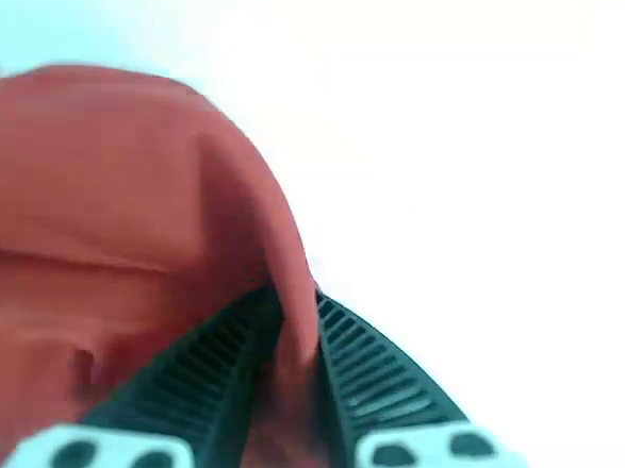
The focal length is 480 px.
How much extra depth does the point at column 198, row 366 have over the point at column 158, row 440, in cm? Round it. ~2 centimeters
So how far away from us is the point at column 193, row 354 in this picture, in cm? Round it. ~10 centimeters
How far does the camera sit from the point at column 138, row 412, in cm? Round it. ~9 centimeters
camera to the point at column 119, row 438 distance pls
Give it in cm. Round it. ~8 centimeters
